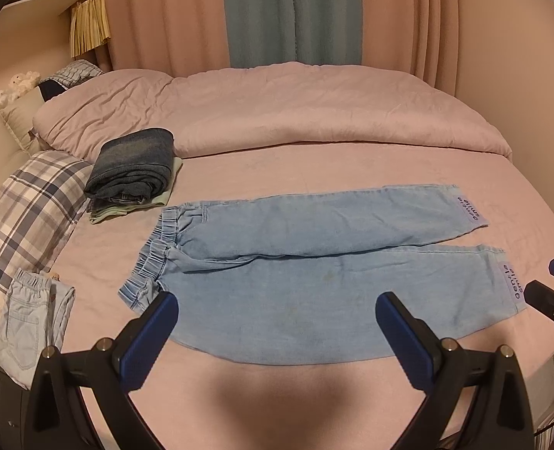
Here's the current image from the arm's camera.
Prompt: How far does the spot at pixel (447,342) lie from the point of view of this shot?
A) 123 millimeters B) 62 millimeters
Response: B) 62 millimeters

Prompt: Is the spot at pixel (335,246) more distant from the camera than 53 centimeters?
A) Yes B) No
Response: B) No

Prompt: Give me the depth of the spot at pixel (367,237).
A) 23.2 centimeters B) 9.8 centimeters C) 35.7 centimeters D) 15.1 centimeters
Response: C) 35.7 centimeters

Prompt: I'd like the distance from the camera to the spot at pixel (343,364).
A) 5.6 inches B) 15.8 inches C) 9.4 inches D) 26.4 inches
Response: C) 9.4 inches

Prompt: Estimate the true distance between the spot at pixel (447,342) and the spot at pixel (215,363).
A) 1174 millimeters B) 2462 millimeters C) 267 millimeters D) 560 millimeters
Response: C) 267 millimeters

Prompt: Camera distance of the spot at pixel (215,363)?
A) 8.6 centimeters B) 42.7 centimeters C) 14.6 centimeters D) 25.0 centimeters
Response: D) 25.0 centimeters

